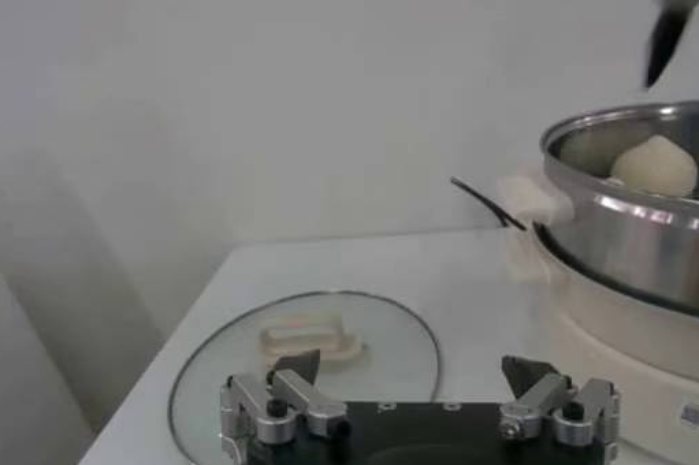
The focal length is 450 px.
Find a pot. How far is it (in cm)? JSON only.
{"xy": [673, 259], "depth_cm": 26.2}
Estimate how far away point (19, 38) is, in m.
0.620
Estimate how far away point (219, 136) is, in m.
0.674
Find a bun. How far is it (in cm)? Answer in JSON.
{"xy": [654, 164], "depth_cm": 41.6}
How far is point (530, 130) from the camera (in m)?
0.652
